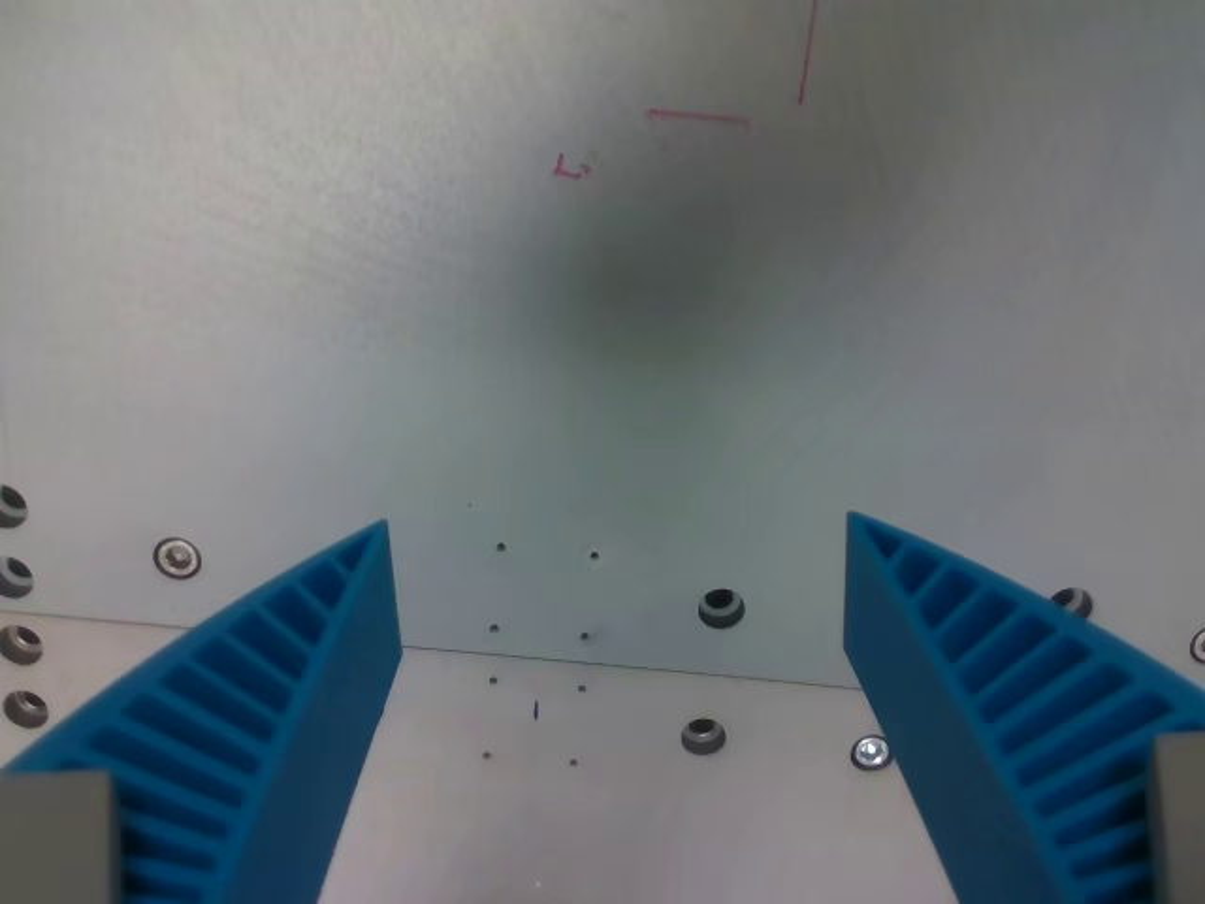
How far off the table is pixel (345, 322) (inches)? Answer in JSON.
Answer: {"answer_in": 0.0}
